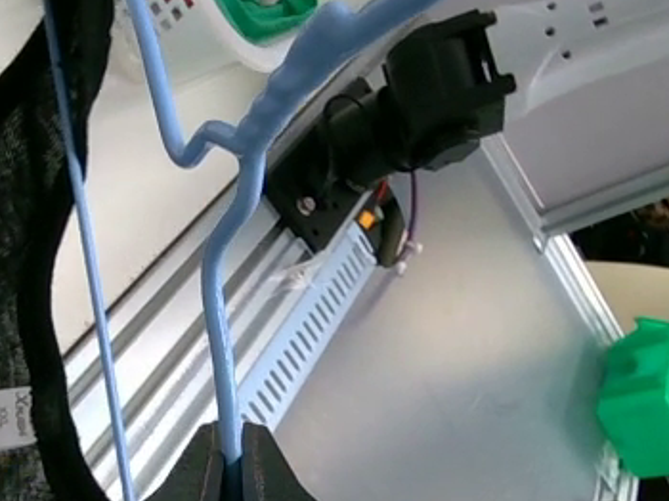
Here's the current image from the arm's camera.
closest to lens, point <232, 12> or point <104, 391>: point <104, 391>
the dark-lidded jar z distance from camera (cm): not visible
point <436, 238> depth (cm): 72.5
